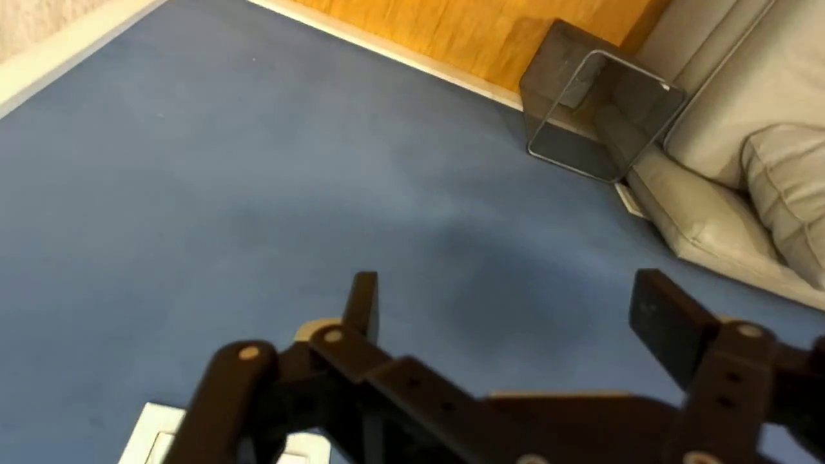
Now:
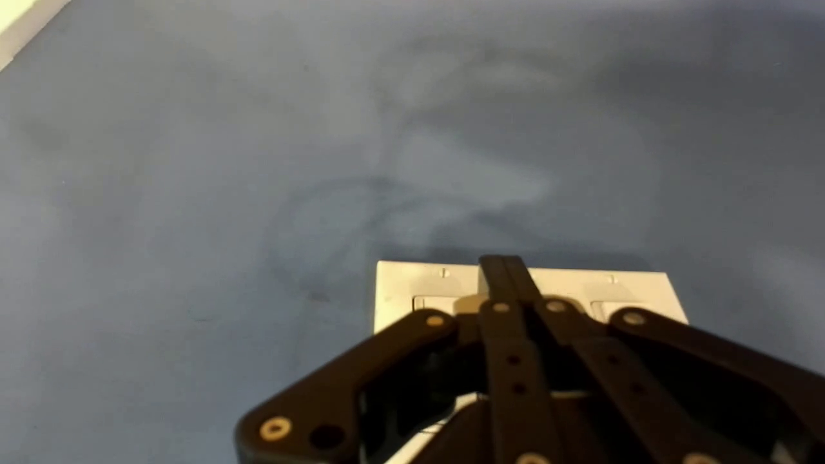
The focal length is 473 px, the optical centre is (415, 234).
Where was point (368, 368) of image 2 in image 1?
on the gripper
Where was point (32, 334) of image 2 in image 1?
out of view
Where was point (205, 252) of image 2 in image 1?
[30, 378]
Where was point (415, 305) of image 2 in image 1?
[157, 442]
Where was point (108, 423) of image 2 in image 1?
out of view
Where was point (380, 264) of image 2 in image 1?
[149, 407]
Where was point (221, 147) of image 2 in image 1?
[69, 301]
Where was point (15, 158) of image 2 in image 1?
out of view
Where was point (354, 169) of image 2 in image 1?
[159, 333]
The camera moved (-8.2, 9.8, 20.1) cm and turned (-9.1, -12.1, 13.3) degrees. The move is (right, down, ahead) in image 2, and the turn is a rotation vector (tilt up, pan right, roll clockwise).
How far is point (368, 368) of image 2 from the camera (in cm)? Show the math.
Match in image 1: it moves with the camera, so can't triangulate
Estimated depth ≈ 10.2 cm
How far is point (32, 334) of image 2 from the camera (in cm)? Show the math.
Match in image 1: out of view, so can't triangulate
Estimated depth ≈ 23.0 cm
